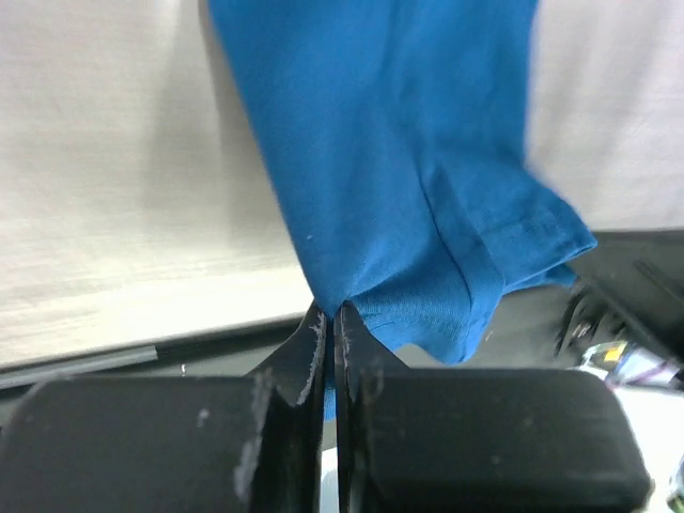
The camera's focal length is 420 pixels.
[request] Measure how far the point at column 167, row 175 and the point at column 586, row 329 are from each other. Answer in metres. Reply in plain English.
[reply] Measured point to point, the point at column 167, row 175 and the point at column 586, row 329 are 0.384 m apart.
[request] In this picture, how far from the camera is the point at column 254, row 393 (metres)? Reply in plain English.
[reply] The distance between the lens and the point at column 254, row 393 is 0.033 m.
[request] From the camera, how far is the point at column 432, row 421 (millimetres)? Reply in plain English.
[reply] The camera is separated from the point at column 432, row 421 by 32 mm.
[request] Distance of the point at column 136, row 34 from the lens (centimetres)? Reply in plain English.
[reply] From the lens, the point at column 136, row 34 is about 16.2 cm away.
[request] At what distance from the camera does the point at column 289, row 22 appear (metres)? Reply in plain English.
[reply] From the lens, the point at column 289, row 22 is about 0.173 m away.
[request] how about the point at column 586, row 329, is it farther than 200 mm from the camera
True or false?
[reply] True
